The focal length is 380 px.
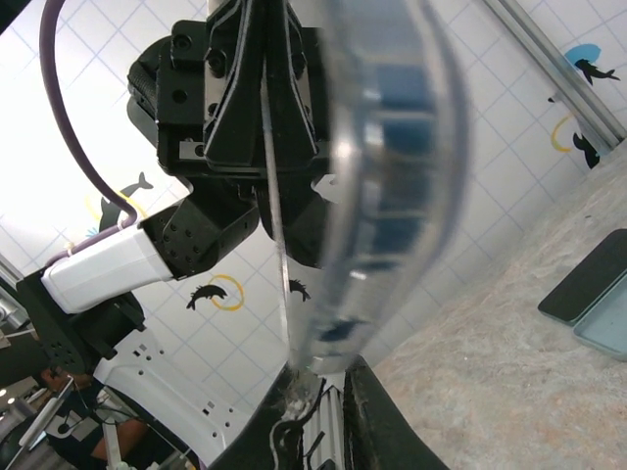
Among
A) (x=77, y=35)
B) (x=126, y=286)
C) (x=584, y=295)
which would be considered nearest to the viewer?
(x=126, y=286)

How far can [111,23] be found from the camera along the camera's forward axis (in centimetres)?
70.8

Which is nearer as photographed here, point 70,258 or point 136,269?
point 136,269

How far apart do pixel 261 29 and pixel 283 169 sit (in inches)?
2.62

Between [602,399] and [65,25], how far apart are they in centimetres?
97.4

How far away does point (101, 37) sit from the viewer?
71.1 cm

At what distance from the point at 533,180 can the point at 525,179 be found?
16mm

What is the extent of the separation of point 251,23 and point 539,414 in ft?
1.394

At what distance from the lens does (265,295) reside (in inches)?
30.22

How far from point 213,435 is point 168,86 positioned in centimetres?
39.3

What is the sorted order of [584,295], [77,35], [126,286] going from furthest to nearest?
[77,35] > [584,295] > [126,286]

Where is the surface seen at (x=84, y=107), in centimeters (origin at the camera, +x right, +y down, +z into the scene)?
(-44.5, -24.6, 72.6)

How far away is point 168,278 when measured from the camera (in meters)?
0.322

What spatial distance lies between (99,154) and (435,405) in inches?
28.82

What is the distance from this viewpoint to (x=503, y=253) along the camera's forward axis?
686 mm

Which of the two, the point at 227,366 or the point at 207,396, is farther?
the point at 227,366

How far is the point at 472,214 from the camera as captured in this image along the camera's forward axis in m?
0.755

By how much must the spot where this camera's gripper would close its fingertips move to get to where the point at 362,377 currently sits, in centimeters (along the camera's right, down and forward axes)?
(0.7, -0.6, -1.7)

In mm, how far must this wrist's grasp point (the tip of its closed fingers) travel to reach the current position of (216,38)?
142

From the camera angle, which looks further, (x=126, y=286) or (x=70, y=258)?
(x=70, y=258)

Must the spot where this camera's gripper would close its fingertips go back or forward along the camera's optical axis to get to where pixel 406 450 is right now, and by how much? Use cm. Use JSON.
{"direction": "back", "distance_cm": 4.0}

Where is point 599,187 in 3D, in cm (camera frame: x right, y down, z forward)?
(45.8, -7.8, 61.6)

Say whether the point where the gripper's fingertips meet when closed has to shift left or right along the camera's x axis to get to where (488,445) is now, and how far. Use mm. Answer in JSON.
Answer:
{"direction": "right", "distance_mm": 173}

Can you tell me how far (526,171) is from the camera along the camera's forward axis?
748 millimetres

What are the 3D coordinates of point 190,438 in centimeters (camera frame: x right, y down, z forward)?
(-14.1, 22.6, 42.4)

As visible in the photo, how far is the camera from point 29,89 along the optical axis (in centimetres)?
72.2

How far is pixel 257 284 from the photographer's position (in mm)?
765
